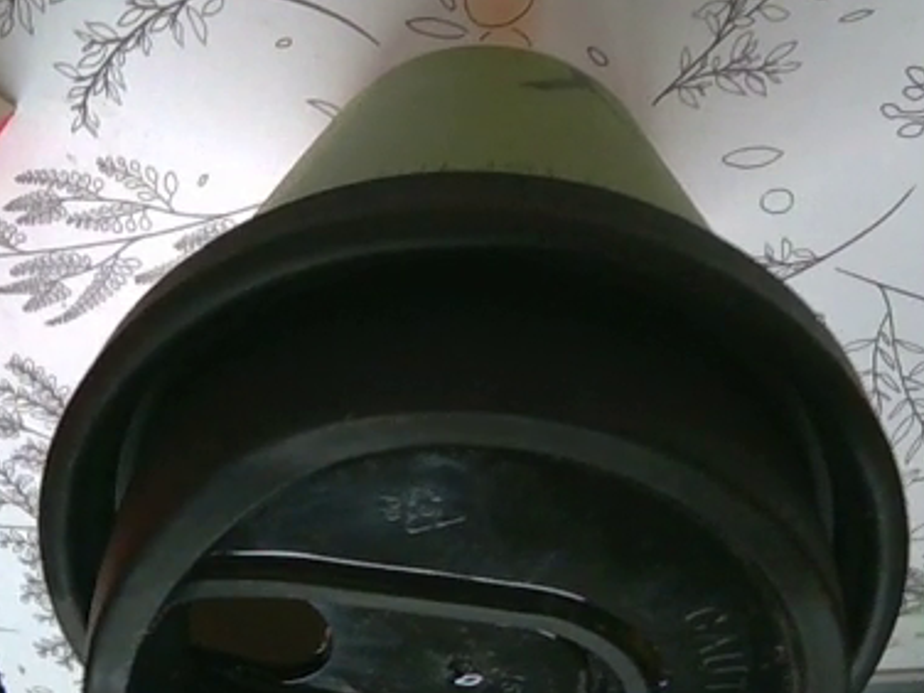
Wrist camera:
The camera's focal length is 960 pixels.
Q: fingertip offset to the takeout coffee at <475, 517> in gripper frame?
Right: 0.0 cm / up: 2.1 cm / back: 0.4 cm.
